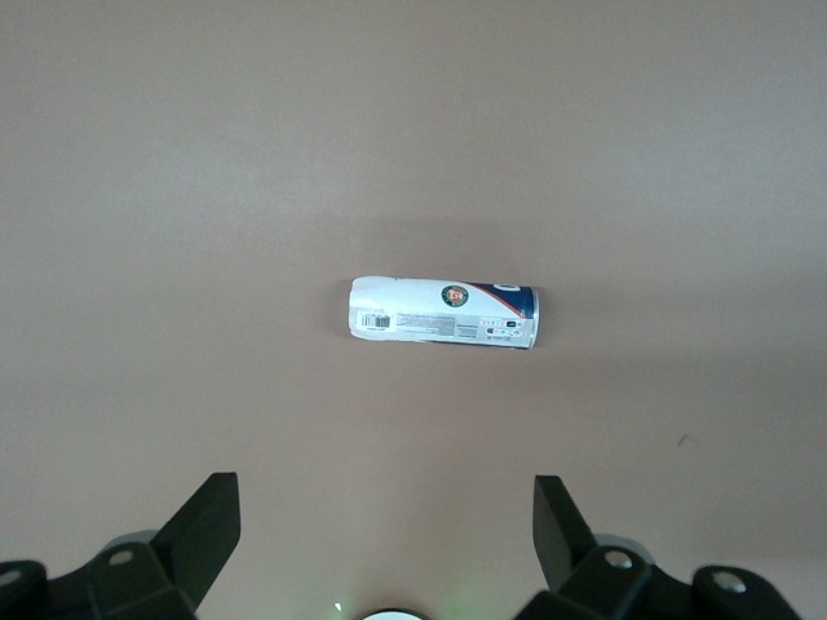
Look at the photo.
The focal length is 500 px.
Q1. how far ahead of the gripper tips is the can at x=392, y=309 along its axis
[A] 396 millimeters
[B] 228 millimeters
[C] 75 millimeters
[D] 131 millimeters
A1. A

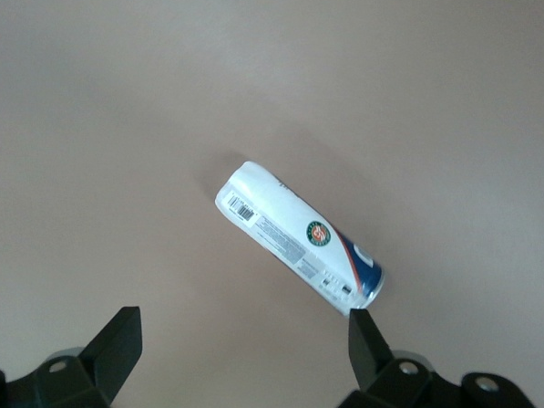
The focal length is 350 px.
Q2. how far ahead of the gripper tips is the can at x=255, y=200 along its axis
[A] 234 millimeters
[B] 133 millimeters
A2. A

